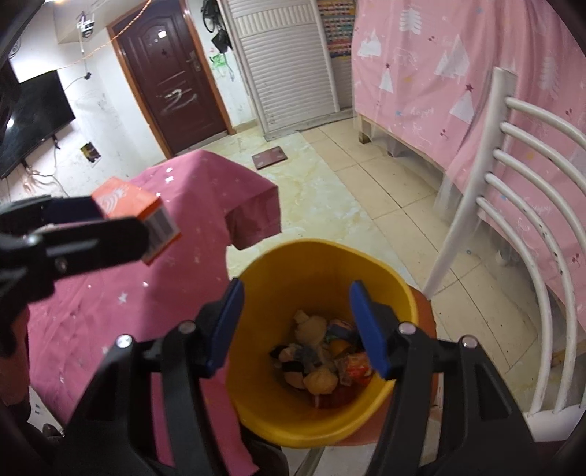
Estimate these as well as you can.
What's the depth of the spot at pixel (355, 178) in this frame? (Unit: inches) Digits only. 52.8
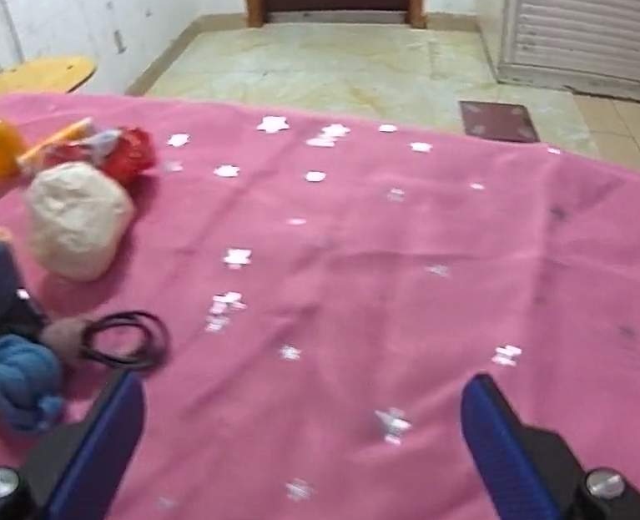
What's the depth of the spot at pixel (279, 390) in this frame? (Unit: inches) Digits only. 7.3
